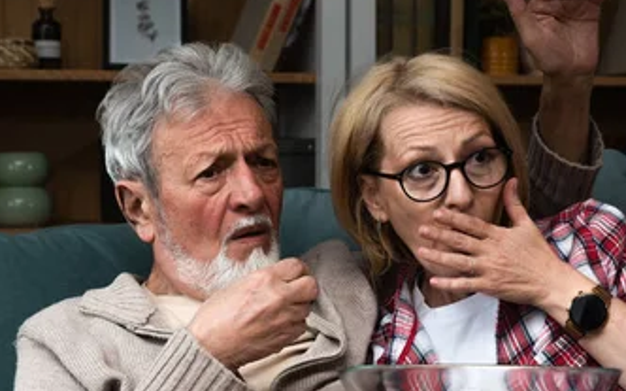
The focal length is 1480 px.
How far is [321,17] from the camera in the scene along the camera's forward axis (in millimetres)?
3372

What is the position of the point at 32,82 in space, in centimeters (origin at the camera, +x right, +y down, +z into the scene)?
(-67, -27, 355)

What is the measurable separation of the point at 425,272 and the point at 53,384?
0.48 metres

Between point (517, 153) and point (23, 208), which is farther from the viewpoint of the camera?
point (23, 208)

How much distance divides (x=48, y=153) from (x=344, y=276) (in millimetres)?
1911

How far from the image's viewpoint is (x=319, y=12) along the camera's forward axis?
3.38 metres

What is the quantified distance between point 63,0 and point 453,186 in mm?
2094

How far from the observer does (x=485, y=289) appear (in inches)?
64.1

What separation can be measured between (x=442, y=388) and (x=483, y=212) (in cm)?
39

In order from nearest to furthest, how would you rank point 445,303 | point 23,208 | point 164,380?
point 164,380 → point 445,303 → point 23,208

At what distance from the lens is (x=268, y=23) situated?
11.3ft

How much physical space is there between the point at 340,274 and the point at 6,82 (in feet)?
6.30

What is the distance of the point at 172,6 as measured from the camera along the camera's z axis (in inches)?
138

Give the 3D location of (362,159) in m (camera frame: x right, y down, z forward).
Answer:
(0.06, -0.04, 1.80)

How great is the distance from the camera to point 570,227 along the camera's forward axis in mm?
1739

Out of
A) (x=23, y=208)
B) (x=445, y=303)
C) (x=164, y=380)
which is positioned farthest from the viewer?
(x=23, y=208)

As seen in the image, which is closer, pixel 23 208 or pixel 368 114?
pixel 368 114

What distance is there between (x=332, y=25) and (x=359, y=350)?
5.69 ft

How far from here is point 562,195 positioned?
72.5 inches

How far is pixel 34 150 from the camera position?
360 centimetres

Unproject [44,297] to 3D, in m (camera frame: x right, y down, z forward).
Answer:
(-0.34, 0.13, 1.86)

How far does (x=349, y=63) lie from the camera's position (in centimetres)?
339
